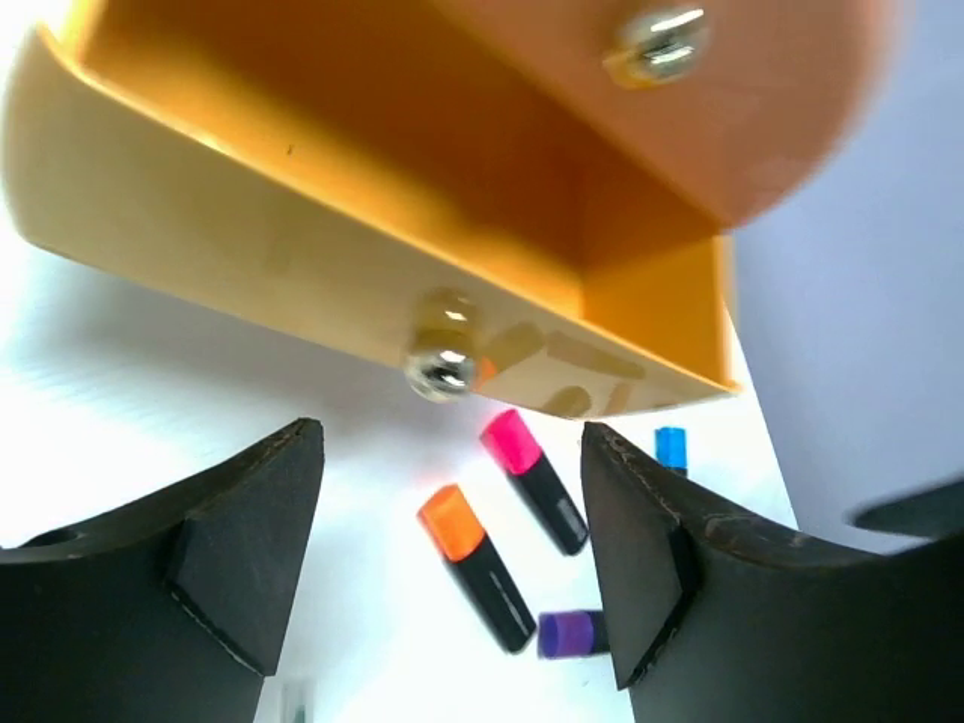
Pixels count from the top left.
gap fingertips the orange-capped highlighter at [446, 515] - 18.2 cm
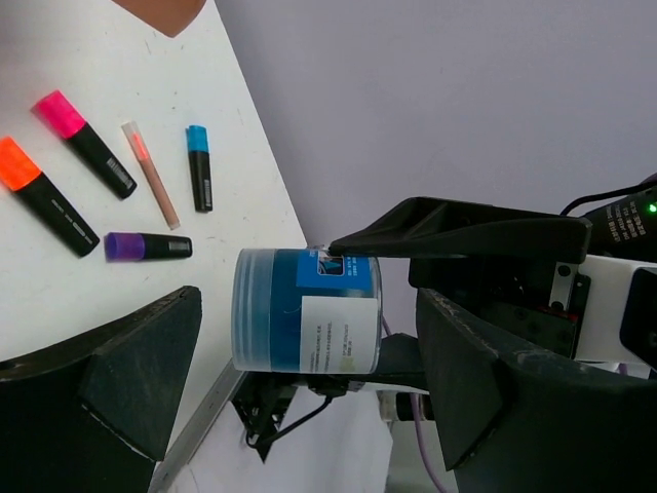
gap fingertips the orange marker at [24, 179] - 27.6 cm
